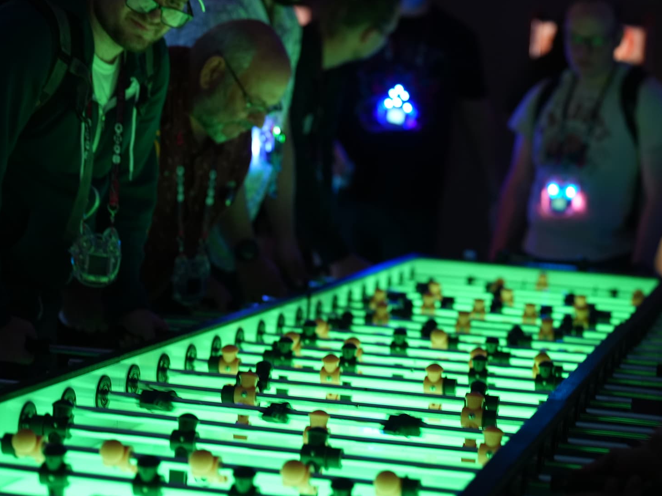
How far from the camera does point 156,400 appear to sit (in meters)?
1.86

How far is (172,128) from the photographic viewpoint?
10.1 feet

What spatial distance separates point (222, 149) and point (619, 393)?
1.64 metres

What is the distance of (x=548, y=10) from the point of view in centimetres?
699

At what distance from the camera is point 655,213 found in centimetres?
429

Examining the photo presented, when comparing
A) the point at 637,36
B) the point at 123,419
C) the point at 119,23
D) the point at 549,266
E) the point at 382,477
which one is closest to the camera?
the point at 382,477

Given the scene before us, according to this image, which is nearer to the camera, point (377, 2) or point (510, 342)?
point (510, 342)

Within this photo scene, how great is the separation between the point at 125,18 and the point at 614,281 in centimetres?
211

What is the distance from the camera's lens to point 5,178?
2370mm

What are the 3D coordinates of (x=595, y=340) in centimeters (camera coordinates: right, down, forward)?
(73, 26, 269)

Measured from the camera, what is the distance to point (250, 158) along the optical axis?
134 inches

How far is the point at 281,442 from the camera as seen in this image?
172 centimetres

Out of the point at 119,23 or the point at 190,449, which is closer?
the point at 190,449

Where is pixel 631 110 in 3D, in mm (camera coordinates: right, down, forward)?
(1349, -618, 4347)

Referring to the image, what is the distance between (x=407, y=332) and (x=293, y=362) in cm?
49

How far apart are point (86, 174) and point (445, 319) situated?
1.15 meters

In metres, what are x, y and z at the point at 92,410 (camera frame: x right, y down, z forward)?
(-0.42, 0.29, 1.78)

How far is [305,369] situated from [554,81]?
2.86 metres

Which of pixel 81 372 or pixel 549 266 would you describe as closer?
pixel 81 372

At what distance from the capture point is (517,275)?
3.76 meters

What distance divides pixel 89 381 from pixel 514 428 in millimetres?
791

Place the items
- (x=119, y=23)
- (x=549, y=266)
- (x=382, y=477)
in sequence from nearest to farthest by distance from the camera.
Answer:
(x=382, y=477) < (x=119, y=23) < (x=549, y=266)

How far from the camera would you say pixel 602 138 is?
4397 mm
